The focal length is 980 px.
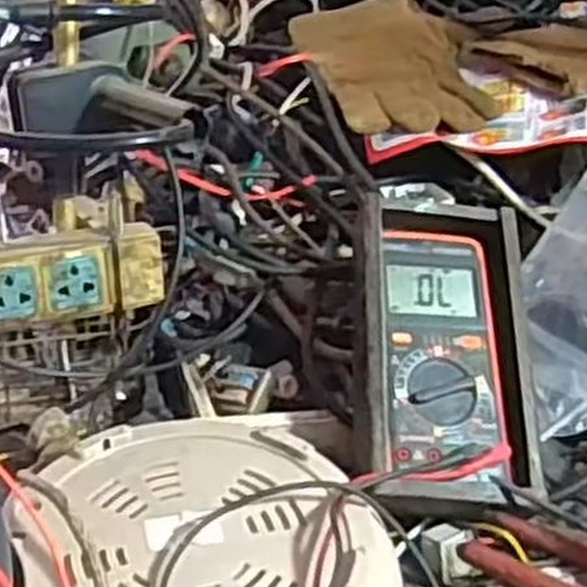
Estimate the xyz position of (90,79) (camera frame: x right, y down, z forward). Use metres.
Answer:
(-0.135, -0.142, 0.643)

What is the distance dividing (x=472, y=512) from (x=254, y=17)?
0.712m

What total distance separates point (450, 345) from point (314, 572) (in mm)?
201

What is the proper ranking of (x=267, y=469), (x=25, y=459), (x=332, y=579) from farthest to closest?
(x=25, y=459) > (x=267, y=469) > (x=332, y=579)

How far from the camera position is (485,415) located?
631 millimetres

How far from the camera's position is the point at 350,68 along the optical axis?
0.906 m

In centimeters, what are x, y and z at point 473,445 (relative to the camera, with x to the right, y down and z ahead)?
(11.0, 9.2, 61.2)

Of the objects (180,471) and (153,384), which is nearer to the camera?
(180,471)

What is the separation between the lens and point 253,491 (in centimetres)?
56.4

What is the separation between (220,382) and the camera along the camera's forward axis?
0.694m

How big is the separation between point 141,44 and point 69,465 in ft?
1.476

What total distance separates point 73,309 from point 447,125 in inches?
14.18

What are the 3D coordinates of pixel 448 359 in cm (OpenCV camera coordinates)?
(10.0, 4.2, 64.3)

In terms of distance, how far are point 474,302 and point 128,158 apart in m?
0.275

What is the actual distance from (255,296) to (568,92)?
34.5 centimetres

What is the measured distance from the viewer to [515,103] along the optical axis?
88.6 cm

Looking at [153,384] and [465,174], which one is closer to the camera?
[153,384]

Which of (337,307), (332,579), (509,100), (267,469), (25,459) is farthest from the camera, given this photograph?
(509,100)

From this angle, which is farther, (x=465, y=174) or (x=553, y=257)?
(x=465, y=174)

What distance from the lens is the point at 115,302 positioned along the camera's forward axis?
664 millimetres

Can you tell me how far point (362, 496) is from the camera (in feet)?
1.824

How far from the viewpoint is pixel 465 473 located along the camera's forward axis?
604 millimetres

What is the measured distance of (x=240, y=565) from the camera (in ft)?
1.690
